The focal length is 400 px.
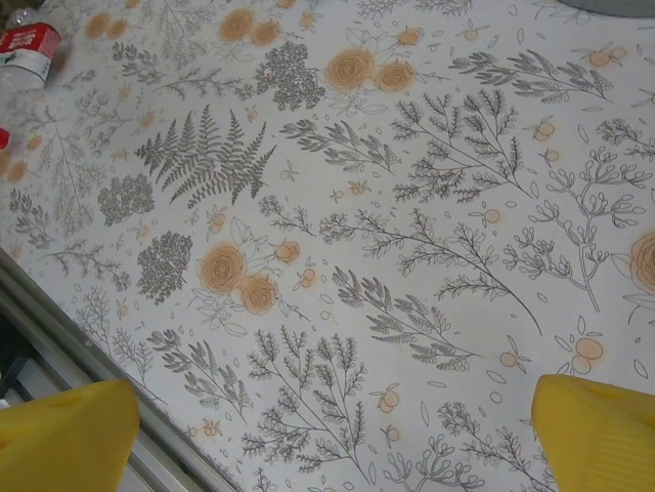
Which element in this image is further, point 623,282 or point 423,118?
point 423,118

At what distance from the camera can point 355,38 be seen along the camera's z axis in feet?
1.117

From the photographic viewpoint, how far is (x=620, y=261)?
22.6 cm

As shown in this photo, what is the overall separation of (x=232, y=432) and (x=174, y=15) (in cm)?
42.9

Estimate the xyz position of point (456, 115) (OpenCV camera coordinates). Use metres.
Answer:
(0.091, -0.094, 0.287)

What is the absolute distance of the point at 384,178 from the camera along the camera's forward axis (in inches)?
11.51

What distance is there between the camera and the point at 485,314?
0.796 ft

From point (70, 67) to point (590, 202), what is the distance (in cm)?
56.3

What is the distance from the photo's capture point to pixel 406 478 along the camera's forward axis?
0.231 m

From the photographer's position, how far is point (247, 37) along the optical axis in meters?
0.387

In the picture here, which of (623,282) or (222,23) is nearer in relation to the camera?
(623,282)

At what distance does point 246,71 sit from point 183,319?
9.15 inches

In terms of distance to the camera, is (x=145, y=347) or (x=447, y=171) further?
(x=145, y=347)

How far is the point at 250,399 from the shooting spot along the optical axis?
0.278 meters

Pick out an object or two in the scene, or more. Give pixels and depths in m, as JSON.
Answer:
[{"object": "red-label bottle", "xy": [29, 43], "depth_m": 0.455}]

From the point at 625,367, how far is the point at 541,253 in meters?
0.074

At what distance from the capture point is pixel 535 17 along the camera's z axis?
0.289 metres

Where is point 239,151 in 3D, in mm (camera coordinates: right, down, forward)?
(-79, -82, 347)
